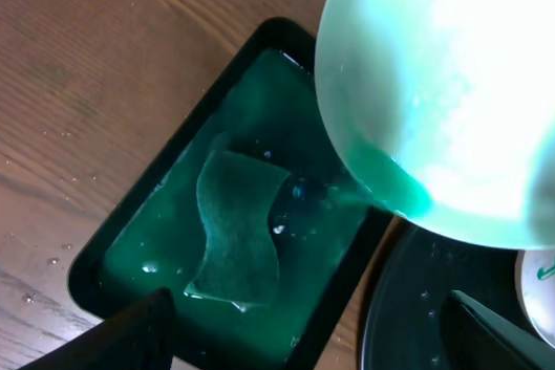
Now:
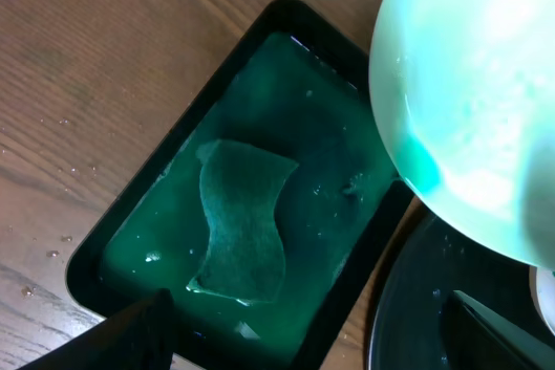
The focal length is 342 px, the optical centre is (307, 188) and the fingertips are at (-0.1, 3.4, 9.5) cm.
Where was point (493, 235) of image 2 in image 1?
[486, 234]
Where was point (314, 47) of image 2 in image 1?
[304, 63]
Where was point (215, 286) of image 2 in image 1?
[212, 289]
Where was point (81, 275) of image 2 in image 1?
[81, 280]
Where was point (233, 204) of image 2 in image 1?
[228, 211]
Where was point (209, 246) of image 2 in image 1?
[206, 252]
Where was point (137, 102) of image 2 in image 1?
[137, 114]
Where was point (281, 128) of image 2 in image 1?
[274, 139]
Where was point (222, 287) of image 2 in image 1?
[219, 290]
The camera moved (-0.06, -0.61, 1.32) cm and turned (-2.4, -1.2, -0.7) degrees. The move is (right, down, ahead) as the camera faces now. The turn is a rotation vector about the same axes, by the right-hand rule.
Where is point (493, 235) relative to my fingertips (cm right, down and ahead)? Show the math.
Match in image 1: (486, 234)
Lens distortion: small
Without the rotation = (486, 234) rotated by (2.4, 1.2, 0.7) degrees = (494, 222)
Disparity in y = 222 - 235 = -13 px
Pixels from centre = 222 - 188 = 34 px
Depth = (focal length × move down - pixels from centre × move ahead) / disparity = (342 × (-0.61) - 34 × 1.32) / (-13) = (-208.62 - 44.88) / (-13) = -253.5 / (-13) = 19.5 cm
Right of the camera = (x - centre x) × depth / focal length = (493 - 307) × 19.5 / 342 = 10.6 cm
Down from the camera = (y - centre y) × depth / focal length = (235 - 188) × 19.5 / 342 = 2.7 cm
Offset = (right, down, depth) - fingertips = (10.6, 2.7, 19.5) - (-0.1, 3.4, 9.5) = (10.7, -0.7, 10.0) cm
Between the fingers? no
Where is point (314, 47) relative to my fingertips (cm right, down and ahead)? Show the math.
Match in image 1: (304, 63)
Lens distortion: small
Without the rotation = (304, 63) rotated by (2.4, 1.2, 0.7) degrees = (313, 47)
Disparity in x = 313 - 314 = -1 px, too small to triangulate
Estimated depth ≈ 30.4 cm
Right of the camera = (x - centre x) × depth / focal length = (314 - 307) × 30.4 / 342 = 0.6 cm
Down from the camera = (y - centre y) × depth / focal length = (47 - 188) × 30.4 / 342 = -12.5 cm
Offset = (right, down, depth) - fingertips = (0.6, -12.5, 30.4) - (-0.1, 3.4, 9.5) = (0.7, -15.9, 20.9) cm
Between the fingers? no
